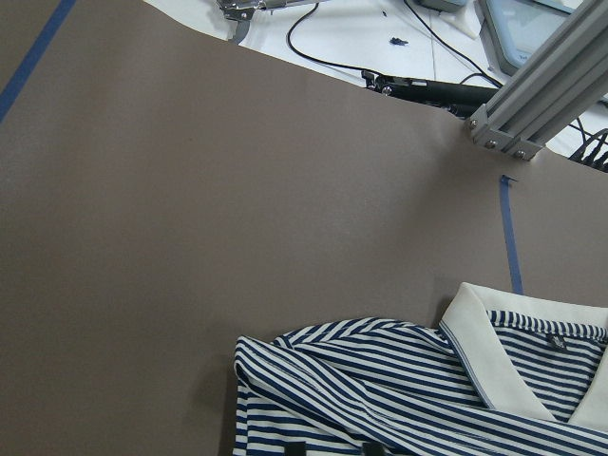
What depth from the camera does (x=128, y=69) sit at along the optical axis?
1.097 feet

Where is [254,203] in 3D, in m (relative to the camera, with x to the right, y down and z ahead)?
(-0.036, -0.019, 0.314)

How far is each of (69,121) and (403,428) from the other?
29.3cm

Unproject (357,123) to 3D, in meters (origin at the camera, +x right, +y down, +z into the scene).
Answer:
(0.046, -0.094, 0.386)

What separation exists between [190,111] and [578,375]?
0.35 meters

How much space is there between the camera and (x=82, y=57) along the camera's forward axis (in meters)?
0.33

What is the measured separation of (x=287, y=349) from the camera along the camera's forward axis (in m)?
0.26

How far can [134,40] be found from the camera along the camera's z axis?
349mm

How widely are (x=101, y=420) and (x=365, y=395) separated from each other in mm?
148

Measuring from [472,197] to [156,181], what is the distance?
0.26 metres

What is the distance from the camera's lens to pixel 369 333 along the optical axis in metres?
0.29

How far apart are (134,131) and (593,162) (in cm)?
55.1

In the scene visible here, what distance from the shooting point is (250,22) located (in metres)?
0.57

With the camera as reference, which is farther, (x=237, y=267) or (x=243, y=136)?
(x=243, y=136)

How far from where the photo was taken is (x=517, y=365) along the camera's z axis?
0.32 meters

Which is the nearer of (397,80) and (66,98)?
(66,98)

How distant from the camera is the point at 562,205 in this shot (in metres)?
0.42

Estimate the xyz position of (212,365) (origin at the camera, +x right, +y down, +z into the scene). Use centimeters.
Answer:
(-5.3, 7.8, 25.5)

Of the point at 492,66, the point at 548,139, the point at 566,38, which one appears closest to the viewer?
the point at 566,38

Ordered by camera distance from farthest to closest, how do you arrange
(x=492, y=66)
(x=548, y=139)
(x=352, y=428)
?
1. (x=492, y=66)
2. (x=548, y=139)
3. (x=352, y=428)

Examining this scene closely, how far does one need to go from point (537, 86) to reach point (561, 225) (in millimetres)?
133

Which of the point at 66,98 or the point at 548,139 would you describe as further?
the point at 548,139

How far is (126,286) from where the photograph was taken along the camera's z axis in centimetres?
26.0
